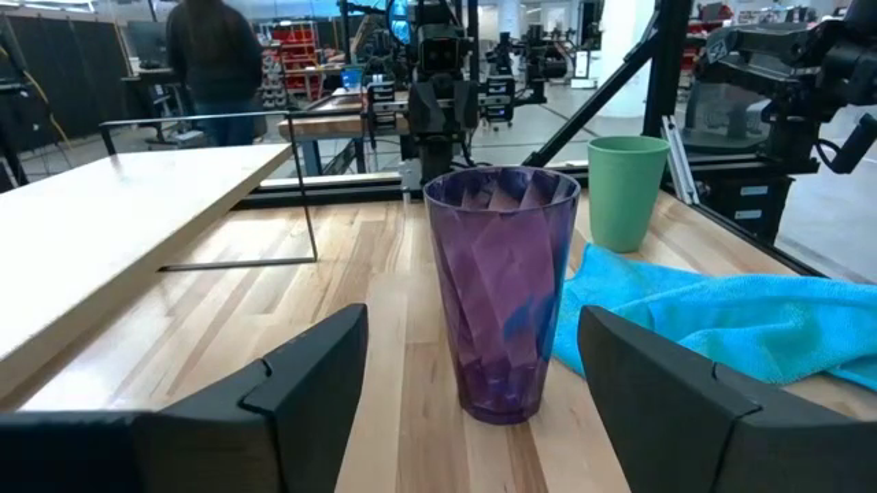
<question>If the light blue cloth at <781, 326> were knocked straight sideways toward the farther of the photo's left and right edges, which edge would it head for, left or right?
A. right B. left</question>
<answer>B</answer>
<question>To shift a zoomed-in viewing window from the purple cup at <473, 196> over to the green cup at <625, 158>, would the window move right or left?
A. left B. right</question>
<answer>B</answer>
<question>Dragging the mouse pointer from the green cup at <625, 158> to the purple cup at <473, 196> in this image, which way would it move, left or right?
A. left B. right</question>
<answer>A</answer>
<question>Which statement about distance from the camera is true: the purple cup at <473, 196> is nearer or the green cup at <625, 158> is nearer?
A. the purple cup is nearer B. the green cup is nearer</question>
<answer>A</answer>
